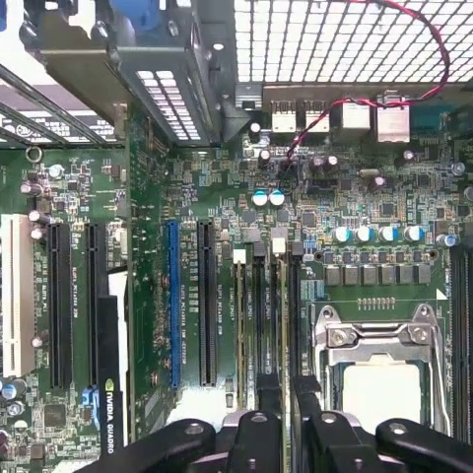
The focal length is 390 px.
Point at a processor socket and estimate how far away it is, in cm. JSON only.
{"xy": [381, 366], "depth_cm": 21.6}
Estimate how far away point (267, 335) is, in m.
0.22
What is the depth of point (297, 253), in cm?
20.2
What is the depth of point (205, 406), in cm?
21.9
